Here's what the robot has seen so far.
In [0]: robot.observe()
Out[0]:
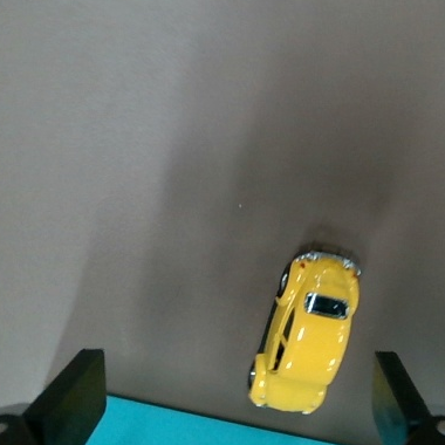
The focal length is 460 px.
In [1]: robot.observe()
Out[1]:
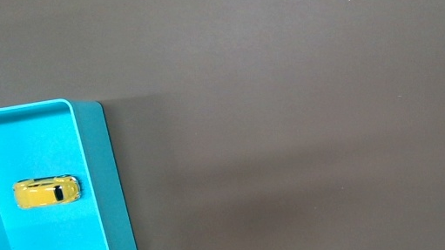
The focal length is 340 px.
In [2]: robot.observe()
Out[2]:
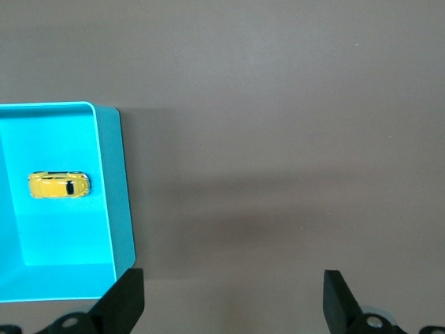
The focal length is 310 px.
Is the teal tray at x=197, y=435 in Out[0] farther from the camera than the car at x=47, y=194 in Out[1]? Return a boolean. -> False
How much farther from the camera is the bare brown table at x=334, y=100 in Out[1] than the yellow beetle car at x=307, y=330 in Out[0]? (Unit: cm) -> 30.2
